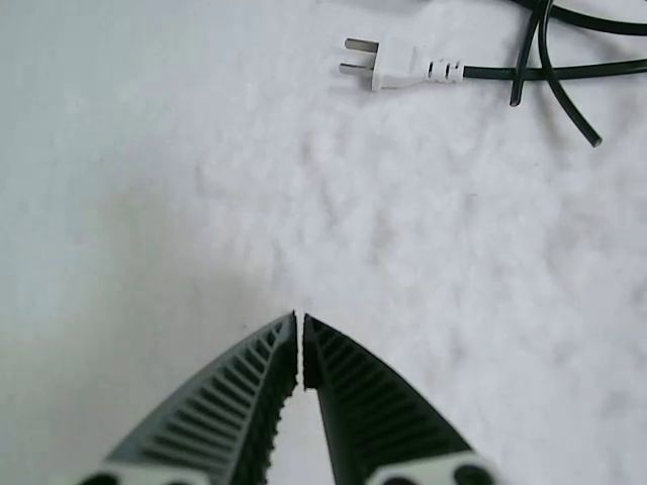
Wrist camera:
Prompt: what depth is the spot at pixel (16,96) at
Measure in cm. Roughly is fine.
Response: 24cm.

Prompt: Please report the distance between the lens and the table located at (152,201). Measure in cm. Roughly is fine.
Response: 21cm.

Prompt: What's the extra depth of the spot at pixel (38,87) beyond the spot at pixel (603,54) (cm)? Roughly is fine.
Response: 5cm.

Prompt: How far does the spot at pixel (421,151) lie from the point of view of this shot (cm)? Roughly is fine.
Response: 19cm.

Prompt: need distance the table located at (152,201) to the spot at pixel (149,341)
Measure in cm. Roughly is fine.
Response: 6cm.

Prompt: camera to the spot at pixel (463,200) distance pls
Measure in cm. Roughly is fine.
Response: 18cm.

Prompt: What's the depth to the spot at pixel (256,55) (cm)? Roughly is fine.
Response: 22cm.

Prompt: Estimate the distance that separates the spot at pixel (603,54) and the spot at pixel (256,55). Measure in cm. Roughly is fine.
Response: 15cm.

